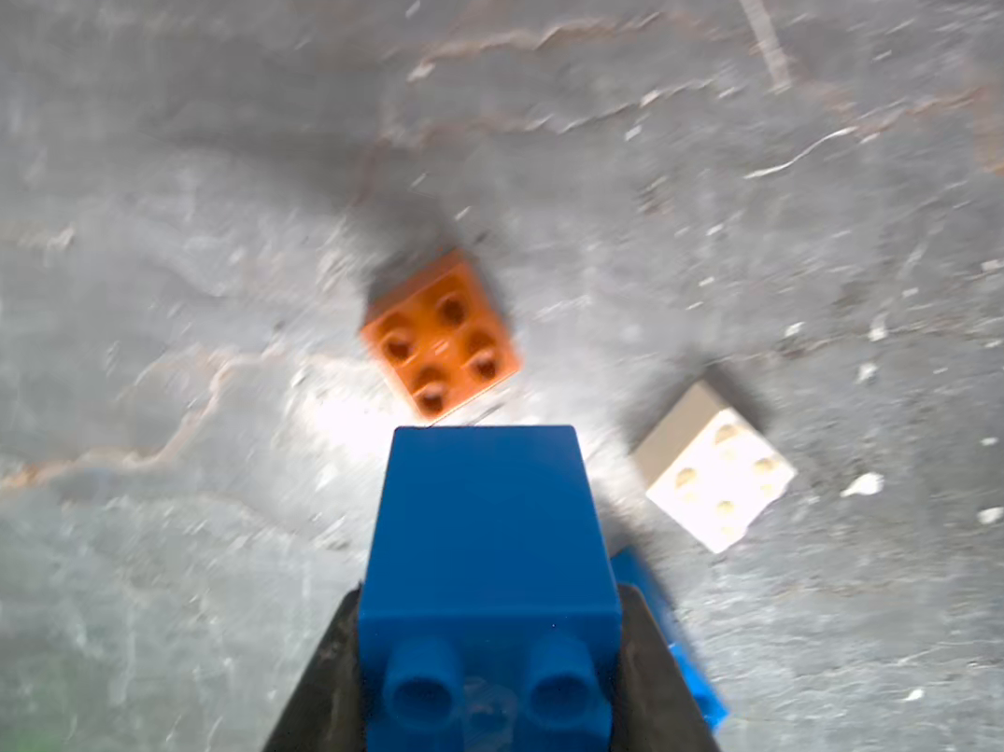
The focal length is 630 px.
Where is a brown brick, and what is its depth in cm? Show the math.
Position in the image: (443, 335)
Endpoints: (404, 284), (477, 395)
Span in the image = √((477 − 404)² + (395 − 284)²) = 133 px
Actual span ≈ 3.3 cm
Distance = focal length × actual span ÷ span in the image = 630 × 3.3 ÷ 133 = 15.6 cm
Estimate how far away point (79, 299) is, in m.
0.17
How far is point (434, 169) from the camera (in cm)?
17.1
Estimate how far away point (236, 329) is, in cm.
17.4
